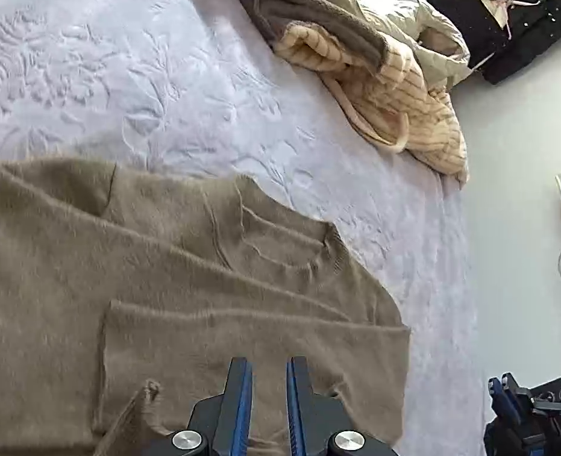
> The point at (395, 265) — depth?
49.7 cm
> Estimate the distance from the camera to the point at (498, 114).
152.7 cm
> Tell me the distance between the camera and the point at (158, 222).
24.9 cm
